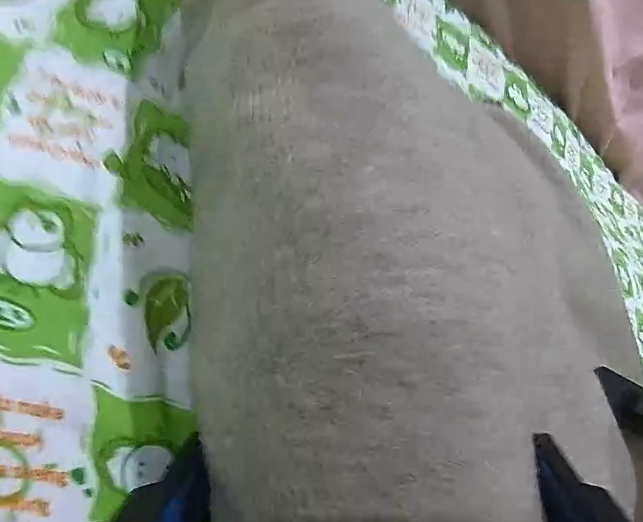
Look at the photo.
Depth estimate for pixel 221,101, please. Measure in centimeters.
11.9 cm
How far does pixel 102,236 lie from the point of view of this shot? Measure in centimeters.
12.1 cm
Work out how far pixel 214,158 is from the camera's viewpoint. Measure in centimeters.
11.7 cm
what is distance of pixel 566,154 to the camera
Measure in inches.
16.4 in
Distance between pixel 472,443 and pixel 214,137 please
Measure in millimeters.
93 mm
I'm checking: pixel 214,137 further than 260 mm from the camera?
no
